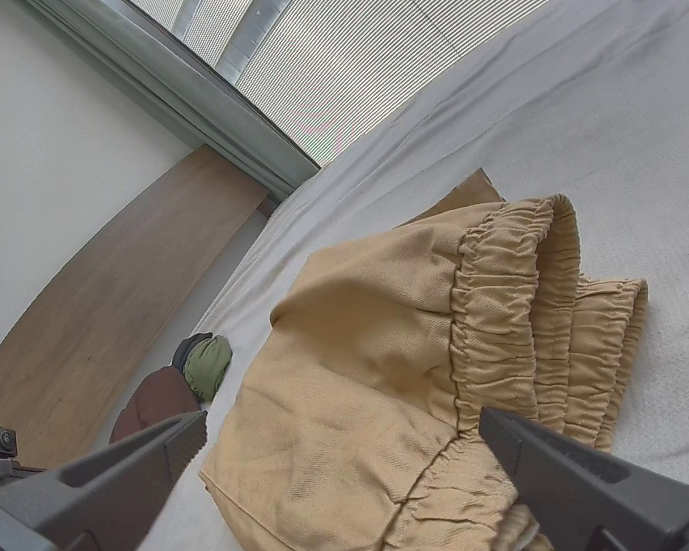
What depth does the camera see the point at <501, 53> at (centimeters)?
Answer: Its depth is about 45.0 centimeters.
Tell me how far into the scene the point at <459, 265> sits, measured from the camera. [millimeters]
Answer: It's 99 millimeters away.
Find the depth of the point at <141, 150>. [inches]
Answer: I'd estimate 41.5 inches.
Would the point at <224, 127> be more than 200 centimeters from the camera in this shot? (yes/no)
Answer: No
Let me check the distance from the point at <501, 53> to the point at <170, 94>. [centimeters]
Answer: Around 123.5 centimeters.
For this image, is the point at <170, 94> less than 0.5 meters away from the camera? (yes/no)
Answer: No
